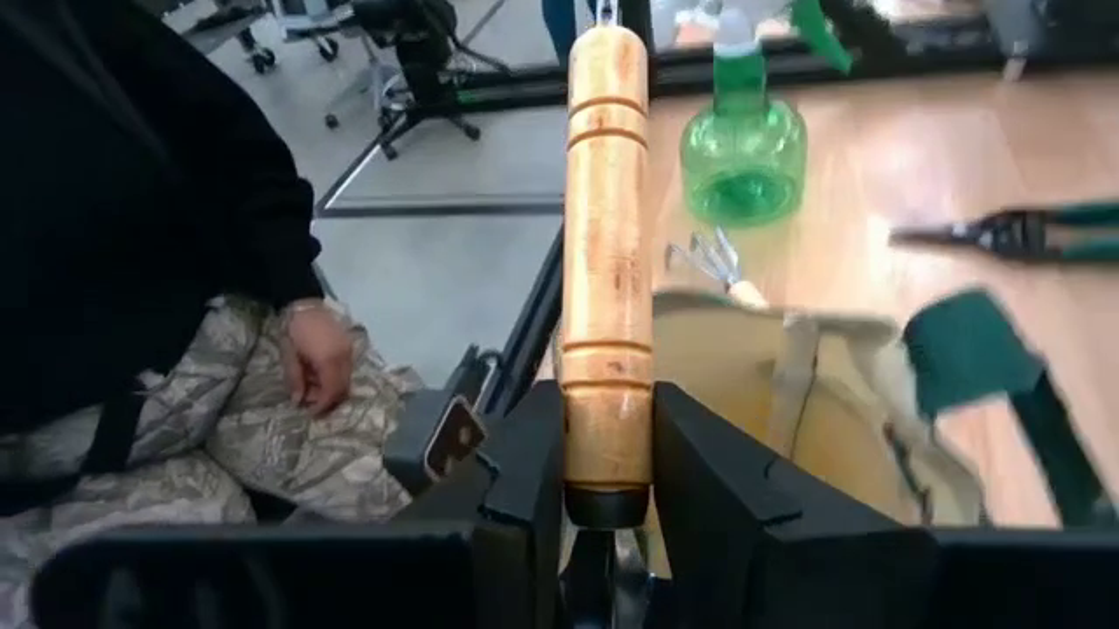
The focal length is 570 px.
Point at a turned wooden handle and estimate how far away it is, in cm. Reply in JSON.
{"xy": [607, 261], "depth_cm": 10.8}
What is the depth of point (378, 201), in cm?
230.1
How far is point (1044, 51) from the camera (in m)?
0.423
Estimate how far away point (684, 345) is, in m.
0.183
